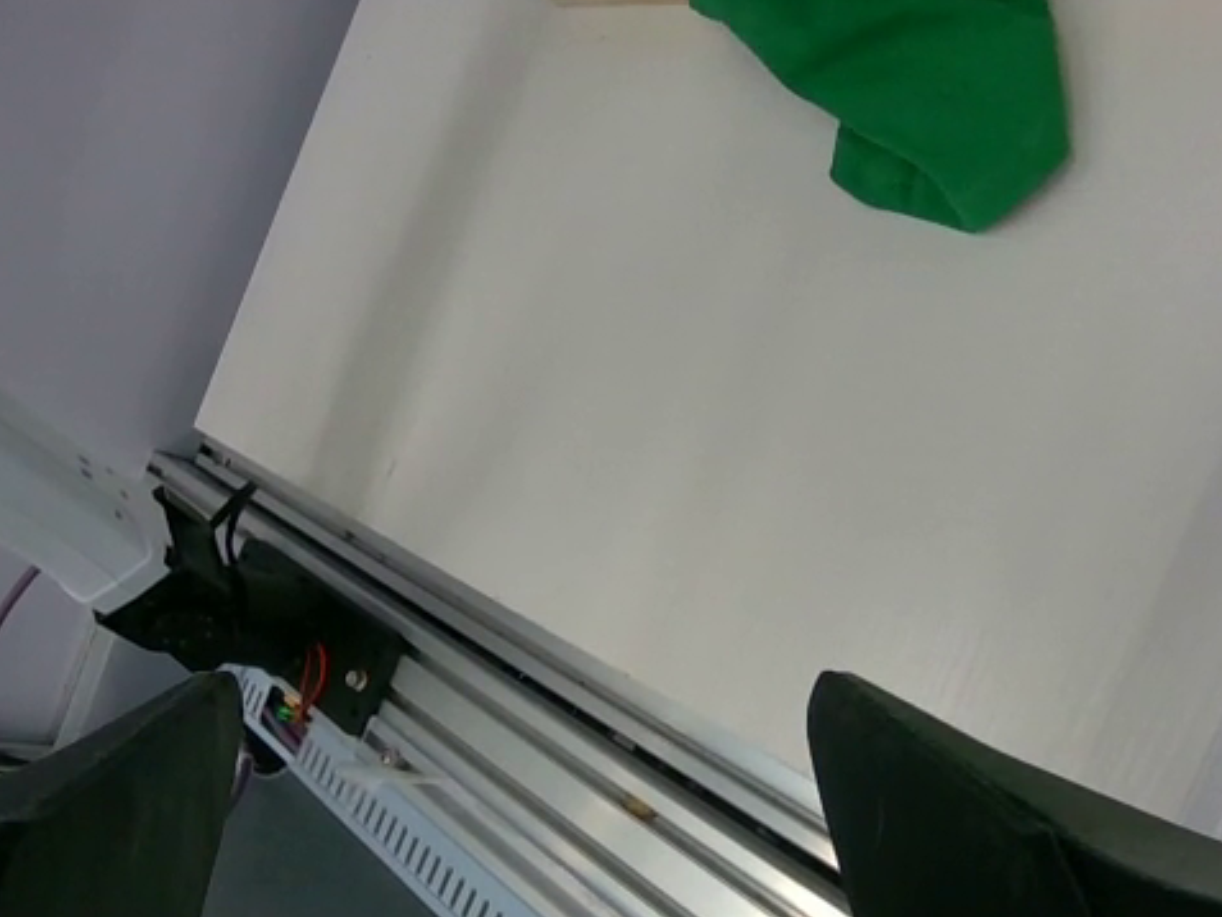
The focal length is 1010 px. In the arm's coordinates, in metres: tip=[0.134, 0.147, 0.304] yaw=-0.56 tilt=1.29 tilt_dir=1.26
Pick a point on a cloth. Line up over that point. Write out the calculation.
Cloth: pixel (910, 26)
Where the gripper would land: (1073, 791)
Offset right in the image ≈ 0.000 m
Offset up in the image ≈ 0.322 m
Image right, in the arm's axes = (cos(yaw), sin(yaw)) = (cos(-0.56), sin(-0.56)) = (0.847, -0.531)
Image up, in the arm's axes = (-sin(yaw), cos(yaw)) = (0.531, 0.847)
Move = offset right * image right + offset up * image up = 0.000 * (0.847, -0.531) + 0.322 * (0.531, 0.847) = (0.171, 0.273) m
Target = tip + move = (0.134, 0.147) + (0.171, 0.273) = (0.305, 0.420) m
Distance to move = sqrt(0.171^2 + 0.273^2) = 0.322 m
Already lined up (within 0.02 m)? 0.322 >= 0.02, so no
